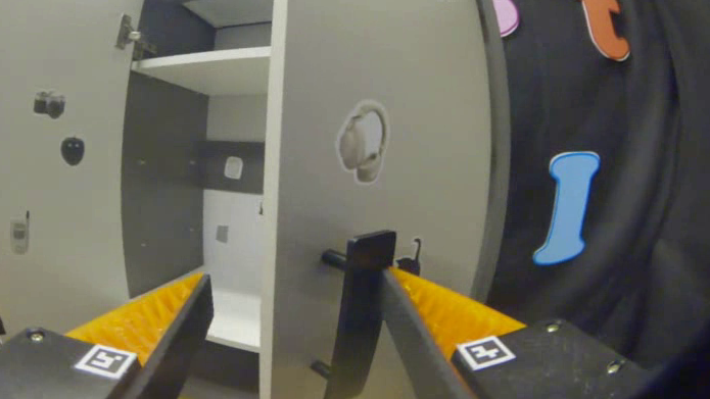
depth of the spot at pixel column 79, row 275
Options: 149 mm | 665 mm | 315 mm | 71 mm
315 mm
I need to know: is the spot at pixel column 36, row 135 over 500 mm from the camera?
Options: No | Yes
No
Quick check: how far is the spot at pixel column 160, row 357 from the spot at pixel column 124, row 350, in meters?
0.013 m
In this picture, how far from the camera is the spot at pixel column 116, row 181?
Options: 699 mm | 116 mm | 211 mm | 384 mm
384 mm
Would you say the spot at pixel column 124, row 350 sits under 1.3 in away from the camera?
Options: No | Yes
No
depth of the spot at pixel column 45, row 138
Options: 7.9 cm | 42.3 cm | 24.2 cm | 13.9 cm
24.2 cm
